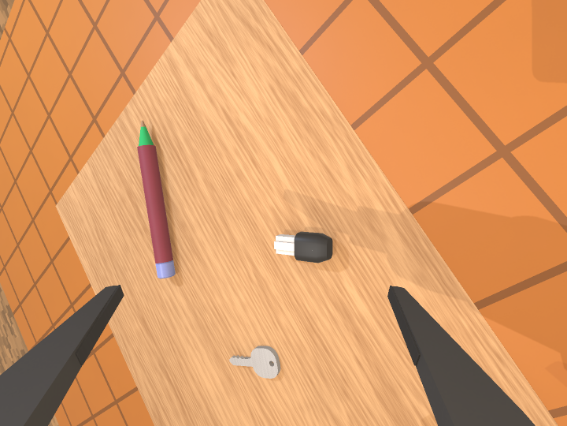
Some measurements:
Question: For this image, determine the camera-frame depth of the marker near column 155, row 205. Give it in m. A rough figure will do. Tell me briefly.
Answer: About 0.25m.

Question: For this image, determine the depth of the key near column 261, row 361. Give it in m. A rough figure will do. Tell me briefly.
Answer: About 0.23m.

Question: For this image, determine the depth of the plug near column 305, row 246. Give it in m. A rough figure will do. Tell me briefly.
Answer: About 0.19m.

